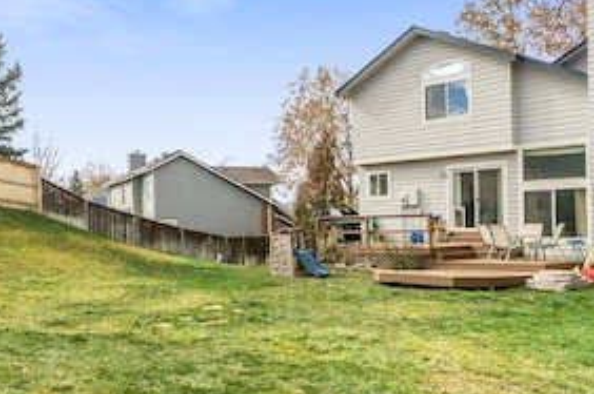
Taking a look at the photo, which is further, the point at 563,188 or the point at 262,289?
the point at 563,188

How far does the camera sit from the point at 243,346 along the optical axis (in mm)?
6511

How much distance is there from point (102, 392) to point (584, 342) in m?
5.43

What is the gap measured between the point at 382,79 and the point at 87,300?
11.3 metres

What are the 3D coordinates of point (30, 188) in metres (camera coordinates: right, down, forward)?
(-8.68, -0.29, 19.27)

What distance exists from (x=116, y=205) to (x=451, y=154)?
2094 cm

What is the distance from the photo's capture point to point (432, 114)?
1706 centimetres

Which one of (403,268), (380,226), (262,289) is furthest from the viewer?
(380,226)

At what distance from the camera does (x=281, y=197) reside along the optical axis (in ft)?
127

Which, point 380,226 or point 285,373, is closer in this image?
point 285,373

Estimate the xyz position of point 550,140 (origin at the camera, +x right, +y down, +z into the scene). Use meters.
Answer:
(5.54, -1.18, 15.37)

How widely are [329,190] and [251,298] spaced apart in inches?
866

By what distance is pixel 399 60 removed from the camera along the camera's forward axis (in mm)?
17691

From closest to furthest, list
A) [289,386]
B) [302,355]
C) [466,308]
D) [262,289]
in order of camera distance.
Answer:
[289,386]
[302,355]
[466,308]
[262,289]

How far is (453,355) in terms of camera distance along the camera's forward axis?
6.51 metres

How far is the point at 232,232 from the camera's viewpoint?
30.9 meters

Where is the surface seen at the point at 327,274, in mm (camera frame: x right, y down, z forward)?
(596, 1741, 13817)

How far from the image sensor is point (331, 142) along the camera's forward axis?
106 ft

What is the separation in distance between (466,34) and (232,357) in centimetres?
2413

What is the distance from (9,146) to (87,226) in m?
14.1

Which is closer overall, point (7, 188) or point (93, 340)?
point (93, 340)

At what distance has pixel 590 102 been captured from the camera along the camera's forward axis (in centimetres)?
1458

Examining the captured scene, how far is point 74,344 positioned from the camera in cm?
617
